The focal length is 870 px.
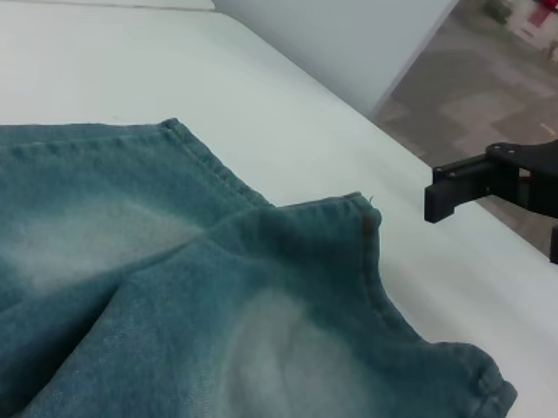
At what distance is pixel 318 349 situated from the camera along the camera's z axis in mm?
454

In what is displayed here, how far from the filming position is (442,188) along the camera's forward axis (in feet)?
1.807

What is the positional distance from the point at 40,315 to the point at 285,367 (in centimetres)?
14.2

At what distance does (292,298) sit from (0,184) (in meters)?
0.165

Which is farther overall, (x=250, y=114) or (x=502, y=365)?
(x=250, y=114)

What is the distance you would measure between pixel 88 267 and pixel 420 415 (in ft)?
0.604

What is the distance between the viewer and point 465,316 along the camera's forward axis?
63.2 cm

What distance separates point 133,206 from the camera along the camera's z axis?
467 millimetres

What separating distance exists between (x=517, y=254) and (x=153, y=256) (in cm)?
46.4

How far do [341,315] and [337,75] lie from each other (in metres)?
0.509

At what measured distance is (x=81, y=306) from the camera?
1.084 ft

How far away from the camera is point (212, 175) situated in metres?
0.552

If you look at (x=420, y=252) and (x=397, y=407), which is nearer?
(x=397, y=407)

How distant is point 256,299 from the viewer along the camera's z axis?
44.1 cm

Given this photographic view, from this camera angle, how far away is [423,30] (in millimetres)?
908

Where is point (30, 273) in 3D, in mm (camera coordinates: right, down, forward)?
(-105, 28, 366)

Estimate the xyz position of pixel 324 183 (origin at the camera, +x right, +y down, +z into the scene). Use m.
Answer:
(0.035, -0.020, 0.689)

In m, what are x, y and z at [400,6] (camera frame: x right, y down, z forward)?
(0.125, -0.210, 0.912)

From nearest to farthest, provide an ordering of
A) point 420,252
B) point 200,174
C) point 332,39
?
point 200,174 < point 420,252 < point 332,39

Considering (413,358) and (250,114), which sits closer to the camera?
(413,358)

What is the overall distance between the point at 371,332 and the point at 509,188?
13.9 centimetres

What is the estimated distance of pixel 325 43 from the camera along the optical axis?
37.41 inches

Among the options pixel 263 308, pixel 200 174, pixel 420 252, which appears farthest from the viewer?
pixel 420 252
